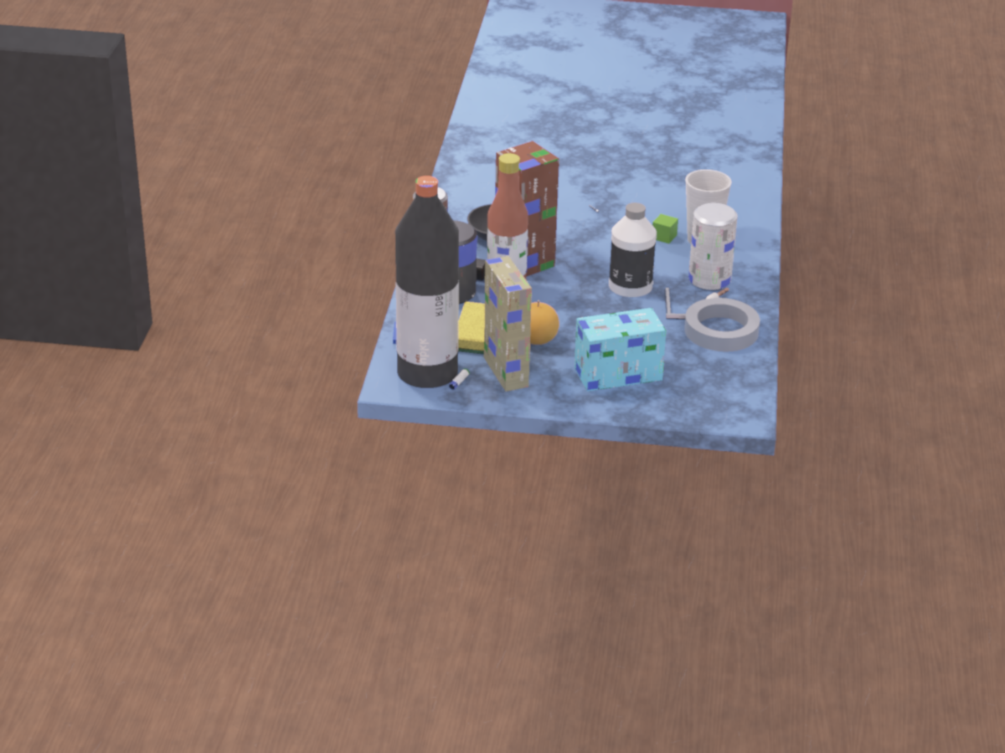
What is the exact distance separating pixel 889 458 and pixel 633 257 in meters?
1.385

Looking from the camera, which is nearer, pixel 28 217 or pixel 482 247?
pixel 482 247

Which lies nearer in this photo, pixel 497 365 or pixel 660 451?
pixel 497 365

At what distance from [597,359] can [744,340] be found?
25.3 cm

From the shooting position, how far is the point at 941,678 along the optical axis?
361.6cm

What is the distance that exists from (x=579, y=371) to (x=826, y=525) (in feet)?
4.273

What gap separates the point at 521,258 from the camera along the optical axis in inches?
116.93

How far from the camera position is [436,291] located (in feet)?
8.930

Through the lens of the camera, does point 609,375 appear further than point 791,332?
No

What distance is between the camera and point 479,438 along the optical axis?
4200 millimetres

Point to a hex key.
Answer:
(669, 308)

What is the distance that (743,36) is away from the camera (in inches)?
149.90

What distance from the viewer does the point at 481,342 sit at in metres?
2.873

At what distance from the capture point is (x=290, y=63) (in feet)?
18.651

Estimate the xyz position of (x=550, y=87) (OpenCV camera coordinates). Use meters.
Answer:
(0.088, -0.529, 3.610)

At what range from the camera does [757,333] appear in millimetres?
2925

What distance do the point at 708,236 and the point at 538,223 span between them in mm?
260

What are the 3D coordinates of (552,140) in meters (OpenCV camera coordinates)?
(0.087, -0.410, 3.438)
